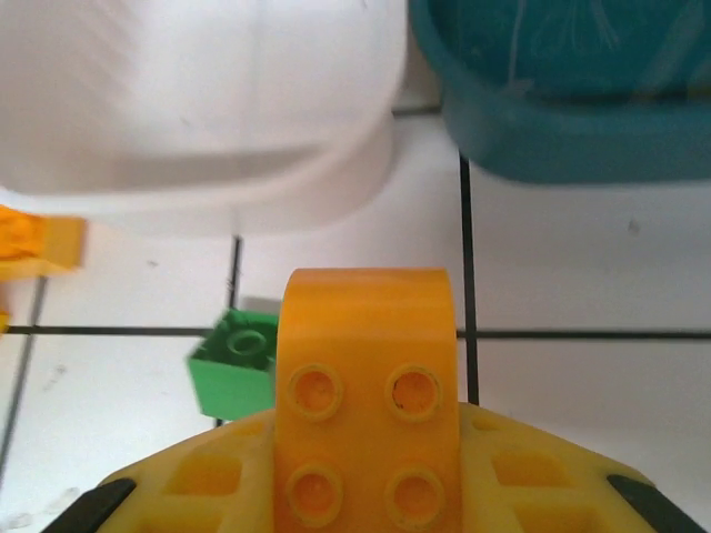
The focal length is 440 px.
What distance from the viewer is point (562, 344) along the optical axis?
0.527ft

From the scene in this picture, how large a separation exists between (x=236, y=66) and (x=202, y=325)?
131 millimetres

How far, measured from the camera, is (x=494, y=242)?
175 millimetres

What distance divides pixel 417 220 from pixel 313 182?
68 millimetres

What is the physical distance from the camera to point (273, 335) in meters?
0.163

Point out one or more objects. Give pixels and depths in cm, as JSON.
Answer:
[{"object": "green lego", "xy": [231, 359], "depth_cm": 15.2}, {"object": "dark teal container", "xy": [566, 99], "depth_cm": 18.2}, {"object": "white container", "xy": [189, 122], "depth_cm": 21.5}, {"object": "yellow-orange lego", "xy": [367, 365], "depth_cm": 7.4}]

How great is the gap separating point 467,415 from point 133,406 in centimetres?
15.6

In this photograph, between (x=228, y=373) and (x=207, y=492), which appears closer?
(x=207, y=492)

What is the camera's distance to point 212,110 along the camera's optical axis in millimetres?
215

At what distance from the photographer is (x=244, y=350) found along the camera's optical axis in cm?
15.7

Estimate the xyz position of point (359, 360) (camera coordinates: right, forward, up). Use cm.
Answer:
(0.1, 7.4, -1.5)

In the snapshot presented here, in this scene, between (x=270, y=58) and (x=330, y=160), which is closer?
(x=330, y=160)

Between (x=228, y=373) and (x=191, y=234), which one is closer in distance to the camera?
(x=228, y=373)

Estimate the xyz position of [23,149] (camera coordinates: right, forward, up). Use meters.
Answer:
(-0.129, 0.169, 0.047)

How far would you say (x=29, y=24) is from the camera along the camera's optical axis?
180 mm

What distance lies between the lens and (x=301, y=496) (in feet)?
0.227

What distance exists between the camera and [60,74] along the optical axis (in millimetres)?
192

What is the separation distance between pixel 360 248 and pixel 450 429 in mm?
120
